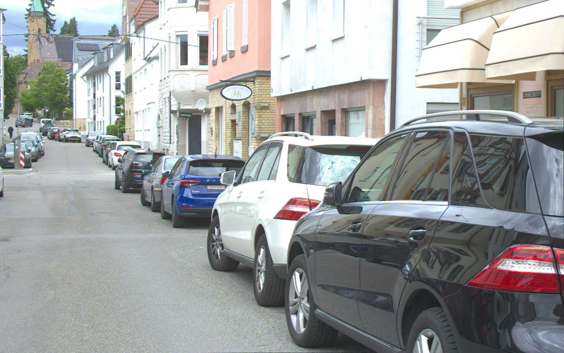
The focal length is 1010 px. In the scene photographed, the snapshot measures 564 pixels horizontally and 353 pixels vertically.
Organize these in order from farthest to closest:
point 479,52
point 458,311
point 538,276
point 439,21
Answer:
point 439,21, point 479,52, point 458,311, point 538,276

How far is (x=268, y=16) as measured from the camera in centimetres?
3104

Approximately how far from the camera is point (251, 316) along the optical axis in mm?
9557

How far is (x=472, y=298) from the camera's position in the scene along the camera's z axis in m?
4.64

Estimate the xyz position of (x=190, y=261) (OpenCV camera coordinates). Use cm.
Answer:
(-124, 122, 1399)

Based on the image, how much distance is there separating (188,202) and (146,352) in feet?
38.3

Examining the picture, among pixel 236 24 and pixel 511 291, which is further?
pixel 236 24

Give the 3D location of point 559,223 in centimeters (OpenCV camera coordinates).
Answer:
(125, 22, 449)

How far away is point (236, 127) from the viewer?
37294 mm

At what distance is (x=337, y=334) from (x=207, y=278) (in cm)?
474

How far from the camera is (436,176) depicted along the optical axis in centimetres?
570

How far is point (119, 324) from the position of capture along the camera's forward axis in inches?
354

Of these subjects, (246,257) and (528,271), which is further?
(246,257)

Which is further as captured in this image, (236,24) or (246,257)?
(236,24)

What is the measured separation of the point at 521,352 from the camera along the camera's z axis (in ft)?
14.3

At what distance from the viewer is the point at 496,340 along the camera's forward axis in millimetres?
4385

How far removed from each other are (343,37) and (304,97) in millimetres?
4067

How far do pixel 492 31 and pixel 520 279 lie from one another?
8751mm

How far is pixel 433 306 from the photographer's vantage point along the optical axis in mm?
5411

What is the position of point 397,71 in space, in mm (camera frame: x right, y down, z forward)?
(2280, -1937, 19485)

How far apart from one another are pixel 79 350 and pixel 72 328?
0.97 meters

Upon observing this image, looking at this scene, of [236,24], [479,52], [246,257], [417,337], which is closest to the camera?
[417,337]

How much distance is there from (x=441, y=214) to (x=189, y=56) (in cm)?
4898
